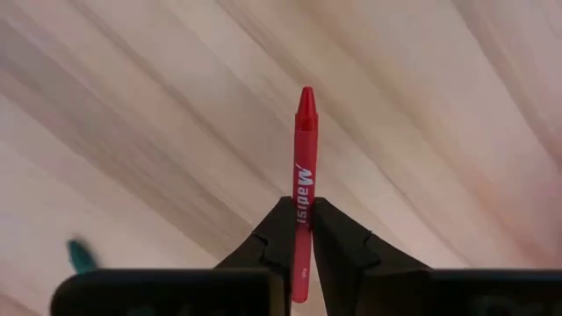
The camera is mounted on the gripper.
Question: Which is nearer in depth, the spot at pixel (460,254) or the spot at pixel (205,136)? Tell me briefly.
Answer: The spot at pixel (205,136), by the look of it.

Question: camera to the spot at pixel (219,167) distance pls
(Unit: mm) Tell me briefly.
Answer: Estimated at 124 mm.

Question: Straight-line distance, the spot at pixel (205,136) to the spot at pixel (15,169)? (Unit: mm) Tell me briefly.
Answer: Estimated: 91 mm.

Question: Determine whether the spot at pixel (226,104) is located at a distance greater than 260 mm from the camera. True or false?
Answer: false

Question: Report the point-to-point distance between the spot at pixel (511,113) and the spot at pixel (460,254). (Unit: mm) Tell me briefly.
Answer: Estimated: 71 mm.

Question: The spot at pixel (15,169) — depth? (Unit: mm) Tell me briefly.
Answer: About 128 mm.

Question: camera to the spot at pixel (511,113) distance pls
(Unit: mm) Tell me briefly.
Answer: I'd say 110 mm.

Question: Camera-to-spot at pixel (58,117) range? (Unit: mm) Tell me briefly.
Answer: Approximately 117 mm.

